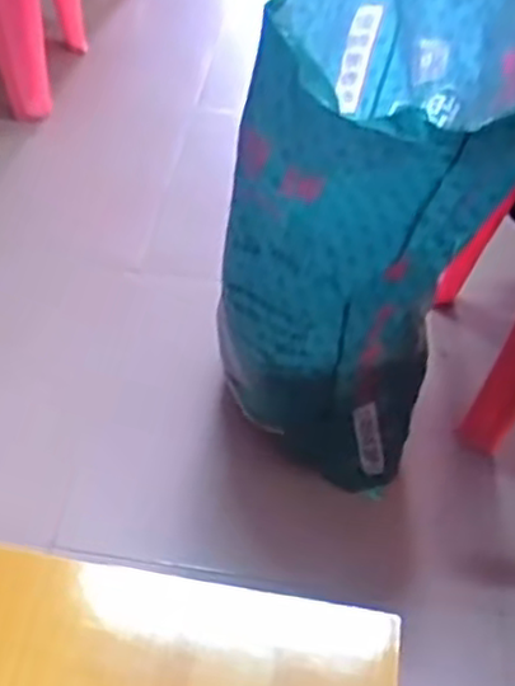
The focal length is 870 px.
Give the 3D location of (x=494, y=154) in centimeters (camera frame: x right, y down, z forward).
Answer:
(22.2, -17.5, 88.9)

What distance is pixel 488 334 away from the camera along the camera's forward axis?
1570 millimetres

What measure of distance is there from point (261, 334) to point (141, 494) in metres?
0.85

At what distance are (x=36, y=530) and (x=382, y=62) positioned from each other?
122.0 centimetres

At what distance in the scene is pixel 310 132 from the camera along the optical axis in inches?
33.29

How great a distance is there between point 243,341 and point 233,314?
0.122 ft

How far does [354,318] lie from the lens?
1100 millimetres

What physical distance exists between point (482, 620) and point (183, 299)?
30.15 inches

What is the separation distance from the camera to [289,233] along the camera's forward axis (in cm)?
103.8

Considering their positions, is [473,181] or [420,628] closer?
[473,181]

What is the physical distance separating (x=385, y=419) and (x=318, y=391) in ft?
0.42

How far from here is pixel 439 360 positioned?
1439 mm

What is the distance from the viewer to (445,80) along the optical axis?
1.14 m

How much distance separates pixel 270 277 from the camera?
41.62 inches

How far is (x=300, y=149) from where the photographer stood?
86.7 centimetres

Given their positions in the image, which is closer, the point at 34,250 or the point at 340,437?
the point at 340,437

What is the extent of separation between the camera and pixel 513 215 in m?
1.45

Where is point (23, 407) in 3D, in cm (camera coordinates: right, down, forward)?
(-47.2, 13.0, 170.6)

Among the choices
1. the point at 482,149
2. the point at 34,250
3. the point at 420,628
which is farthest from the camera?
the point at 34,250

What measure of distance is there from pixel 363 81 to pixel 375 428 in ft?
1.46

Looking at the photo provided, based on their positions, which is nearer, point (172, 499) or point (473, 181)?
point (473, 181)

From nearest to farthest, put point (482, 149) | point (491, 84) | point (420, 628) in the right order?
1. point (482, 149)
2. point (420, 628)
3. point (491, 84)

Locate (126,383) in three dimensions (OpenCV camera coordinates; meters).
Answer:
(-0.256, 0.080, 1.674)
